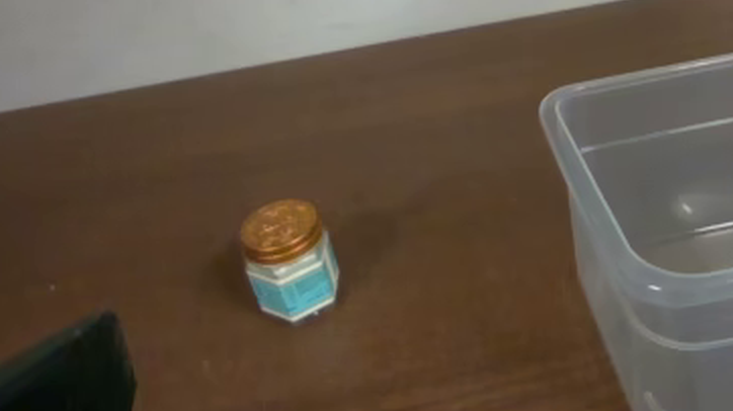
Question: What length does the jar at x=292, y=268 have? In cm, please.
Answer: Approximately 6.0 centimetres.

Question: Could you tell me whether the jar at x=292, y=268 would fit into a gap 2.1 centimetres wide? Write 1 for yes and 0 for no.
Answer: 0

Question: Let me know the depth of the jar at x=292, y=268. In cm, please.
Answer: Roughly 31.5 centimetres.

